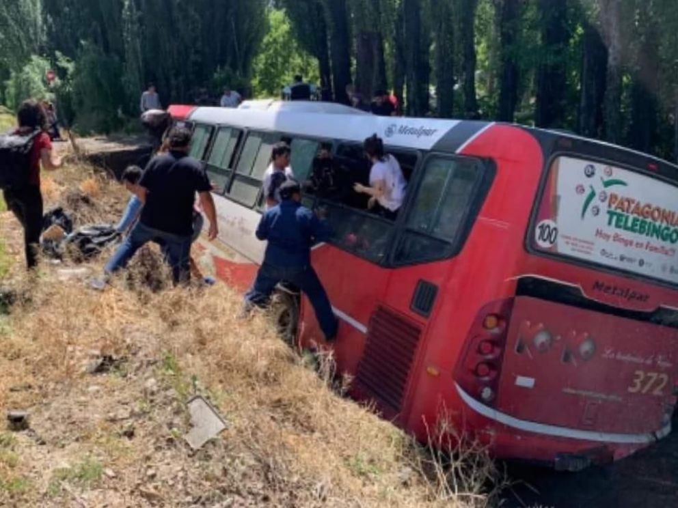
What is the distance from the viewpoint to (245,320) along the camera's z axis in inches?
248

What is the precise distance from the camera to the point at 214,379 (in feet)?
16.1

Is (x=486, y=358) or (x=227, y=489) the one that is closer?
(x=227, y=489)

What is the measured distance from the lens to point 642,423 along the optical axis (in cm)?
549

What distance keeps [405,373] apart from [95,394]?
6.41ft

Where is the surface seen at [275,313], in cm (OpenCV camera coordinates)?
(-55, 52, 698)

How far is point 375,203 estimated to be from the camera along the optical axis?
20.6 ft

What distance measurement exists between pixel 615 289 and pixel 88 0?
89.7 feet

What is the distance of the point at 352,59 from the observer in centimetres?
2302

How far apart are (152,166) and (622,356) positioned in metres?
4.08

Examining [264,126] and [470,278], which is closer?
[470,278]

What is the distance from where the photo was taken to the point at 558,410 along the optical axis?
5098 millimetres

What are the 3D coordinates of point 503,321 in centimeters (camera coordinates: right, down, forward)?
(99, 41, 489)

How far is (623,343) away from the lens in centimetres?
523

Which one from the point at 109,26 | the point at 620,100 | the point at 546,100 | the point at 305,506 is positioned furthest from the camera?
the point at 109,26

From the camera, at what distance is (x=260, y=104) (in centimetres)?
985

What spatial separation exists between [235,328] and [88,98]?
22.0m

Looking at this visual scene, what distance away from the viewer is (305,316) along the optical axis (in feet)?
22.5

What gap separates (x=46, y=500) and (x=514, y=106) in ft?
52.4

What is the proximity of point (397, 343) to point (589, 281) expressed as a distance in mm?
1326

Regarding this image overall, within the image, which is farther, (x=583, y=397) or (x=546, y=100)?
(x=546, y=100)

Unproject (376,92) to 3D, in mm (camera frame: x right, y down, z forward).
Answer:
(812, -3458, 17297)

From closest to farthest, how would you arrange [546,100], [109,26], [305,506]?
[305,506] → [546,100] → [109,26]
